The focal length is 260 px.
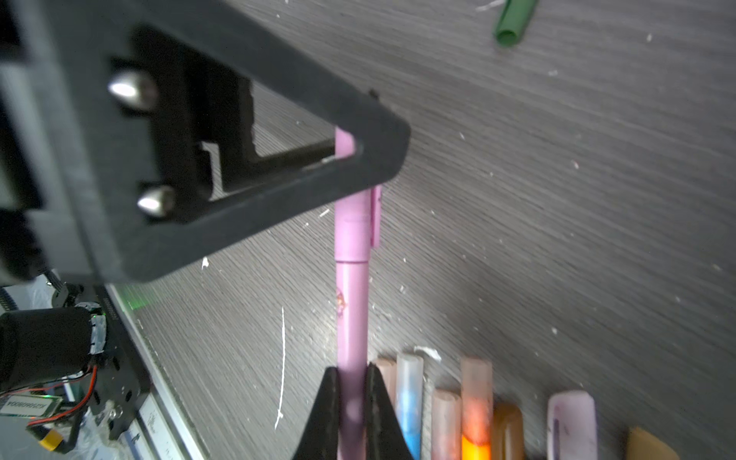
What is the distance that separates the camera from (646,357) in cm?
11.9

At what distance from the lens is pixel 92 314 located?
0.267m

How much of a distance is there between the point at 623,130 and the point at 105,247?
21.6cm

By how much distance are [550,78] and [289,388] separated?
252 mm

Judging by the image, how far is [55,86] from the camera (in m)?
0.044

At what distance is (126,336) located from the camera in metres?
0.263

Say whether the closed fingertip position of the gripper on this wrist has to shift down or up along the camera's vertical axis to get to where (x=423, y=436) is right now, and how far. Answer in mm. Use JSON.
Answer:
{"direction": "down", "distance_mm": 59}

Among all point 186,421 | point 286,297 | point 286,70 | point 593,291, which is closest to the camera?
point 286,70

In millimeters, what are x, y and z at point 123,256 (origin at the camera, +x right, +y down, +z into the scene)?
(-51, 5, 57)

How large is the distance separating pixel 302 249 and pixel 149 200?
0.143 meters

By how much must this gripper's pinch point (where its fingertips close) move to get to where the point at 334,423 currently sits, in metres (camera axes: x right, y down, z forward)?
(-0.004, -0.004, -0.027)

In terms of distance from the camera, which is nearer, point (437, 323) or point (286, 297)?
point (437, 323)

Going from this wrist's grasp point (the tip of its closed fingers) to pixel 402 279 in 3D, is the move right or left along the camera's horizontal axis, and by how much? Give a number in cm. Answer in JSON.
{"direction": "right", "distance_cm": 3.3}

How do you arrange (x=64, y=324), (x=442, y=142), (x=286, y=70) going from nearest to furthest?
(x=286, y=70)
(x=442, y=142)
(x=64, y=324)

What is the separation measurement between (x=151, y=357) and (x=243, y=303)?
125 millimetres

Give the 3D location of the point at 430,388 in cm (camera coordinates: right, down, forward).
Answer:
(4.5, 8.6, 15.1)

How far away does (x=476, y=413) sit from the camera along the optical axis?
5.12 inches

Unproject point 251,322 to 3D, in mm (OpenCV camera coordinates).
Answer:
(-83, 68, 209)

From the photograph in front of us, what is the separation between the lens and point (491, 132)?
0.158 meters

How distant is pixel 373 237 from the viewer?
0.289 ft

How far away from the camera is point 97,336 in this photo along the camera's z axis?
0.854ft

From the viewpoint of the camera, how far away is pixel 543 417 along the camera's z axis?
130 millimetres

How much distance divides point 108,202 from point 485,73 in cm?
19.7

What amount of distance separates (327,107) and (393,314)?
13.3 centimetres

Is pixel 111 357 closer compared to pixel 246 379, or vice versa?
pixel 246 379

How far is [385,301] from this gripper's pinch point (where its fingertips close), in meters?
0.078
